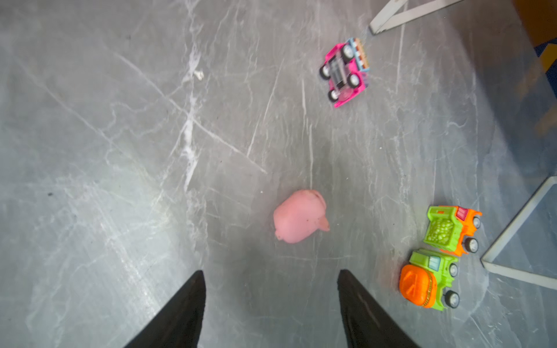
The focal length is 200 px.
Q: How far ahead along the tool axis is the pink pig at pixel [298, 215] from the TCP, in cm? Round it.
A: approx. 5 cm
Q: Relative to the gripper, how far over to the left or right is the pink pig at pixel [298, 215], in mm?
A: 21 mm right
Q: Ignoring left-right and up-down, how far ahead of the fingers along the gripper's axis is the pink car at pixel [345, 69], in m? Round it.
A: approx. 0.12 m
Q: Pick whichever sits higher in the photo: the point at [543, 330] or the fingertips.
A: the fingertips
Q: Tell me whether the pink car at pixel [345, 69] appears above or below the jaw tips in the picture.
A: above
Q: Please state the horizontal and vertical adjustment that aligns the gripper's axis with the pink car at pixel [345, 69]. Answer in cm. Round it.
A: 7 cm right / 8 cm up
